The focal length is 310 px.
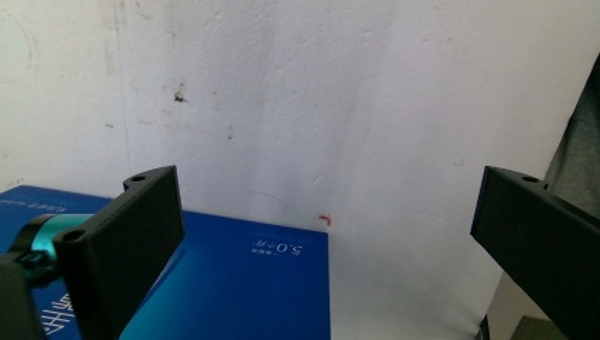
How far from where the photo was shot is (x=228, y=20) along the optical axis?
0.622 ft

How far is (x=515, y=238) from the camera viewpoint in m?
0.082

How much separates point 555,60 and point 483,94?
4.4 centimetres

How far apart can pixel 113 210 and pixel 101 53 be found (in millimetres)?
182

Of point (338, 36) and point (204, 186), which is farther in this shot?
point (204, 186)

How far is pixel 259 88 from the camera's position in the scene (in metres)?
0.202

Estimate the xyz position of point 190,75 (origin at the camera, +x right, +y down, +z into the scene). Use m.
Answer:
(-0.073, -0.062, 0.202)

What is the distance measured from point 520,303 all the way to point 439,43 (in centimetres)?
23.0

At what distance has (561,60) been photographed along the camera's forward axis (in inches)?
7.33

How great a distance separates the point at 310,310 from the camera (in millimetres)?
160

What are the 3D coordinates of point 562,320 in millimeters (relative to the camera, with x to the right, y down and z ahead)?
(58, 33, 67)

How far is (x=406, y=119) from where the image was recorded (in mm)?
204

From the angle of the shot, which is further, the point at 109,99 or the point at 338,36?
the point at 109,99

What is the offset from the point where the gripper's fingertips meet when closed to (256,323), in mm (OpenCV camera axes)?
(-31, 67, 36)

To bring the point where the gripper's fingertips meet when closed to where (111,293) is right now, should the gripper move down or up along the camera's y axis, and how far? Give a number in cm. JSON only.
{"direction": "down", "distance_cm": 1.8}

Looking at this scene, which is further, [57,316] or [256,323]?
[256,323]

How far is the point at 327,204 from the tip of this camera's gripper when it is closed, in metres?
0.116

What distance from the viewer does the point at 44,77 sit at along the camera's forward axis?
20.8 centimetres

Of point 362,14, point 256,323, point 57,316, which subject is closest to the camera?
point 57,316

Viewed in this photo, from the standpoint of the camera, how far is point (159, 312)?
14.8cm

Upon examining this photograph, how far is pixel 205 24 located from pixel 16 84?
143 mm

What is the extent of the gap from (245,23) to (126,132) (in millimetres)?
114

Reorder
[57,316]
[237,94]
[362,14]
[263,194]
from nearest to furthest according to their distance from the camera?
[57,316] → [362,14] → [237,94] → [263,194]

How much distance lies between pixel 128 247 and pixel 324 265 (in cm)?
14.5

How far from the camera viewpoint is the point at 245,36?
0.630 ft

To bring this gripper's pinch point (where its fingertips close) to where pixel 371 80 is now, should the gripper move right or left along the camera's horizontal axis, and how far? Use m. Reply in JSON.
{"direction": "right", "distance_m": 0.036}

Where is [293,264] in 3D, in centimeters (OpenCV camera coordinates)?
(-0.4, 5.9, 19.3)
